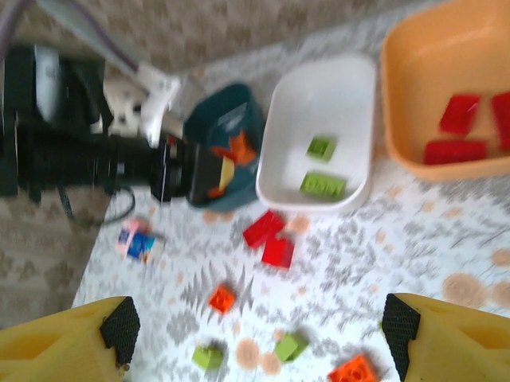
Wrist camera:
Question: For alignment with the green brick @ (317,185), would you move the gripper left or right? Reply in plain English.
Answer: Confirmed: right.

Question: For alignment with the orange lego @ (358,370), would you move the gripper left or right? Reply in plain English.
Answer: Confirmed: right.

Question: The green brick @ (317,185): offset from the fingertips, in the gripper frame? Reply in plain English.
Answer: Measured from the fingertips in the gripper's frame, the green brick @ (317,185) lies 3.6in right, 4.7in down and 14.2in forward.

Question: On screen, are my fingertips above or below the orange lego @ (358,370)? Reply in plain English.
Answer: In the picture, the fingertips are above the orange lego @ (358,370).

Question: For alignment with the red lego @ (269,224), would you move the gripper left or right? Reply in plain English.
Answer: Confirmed: right.

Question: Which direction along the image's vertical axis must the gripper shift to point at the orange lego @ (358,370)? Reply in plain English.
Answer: The gripper should go down.

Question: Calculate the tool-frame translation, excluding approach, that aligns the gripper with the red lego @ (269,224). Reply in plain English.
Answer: Aligning the claw with the red lego @ (269,224) in the gripper's own frame takes 0.8in right and 7.0in down.

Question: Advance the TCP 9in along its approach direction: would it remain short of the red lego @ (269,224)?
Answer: yes

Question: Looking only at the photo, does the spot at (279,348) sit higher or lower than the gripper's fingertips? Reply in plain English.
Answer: The spot at (279,348) is lower in the photo.

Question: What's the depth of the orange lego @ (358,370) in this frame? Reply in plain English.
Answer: The camera is 13.6in from the orange lego @ (358,370).

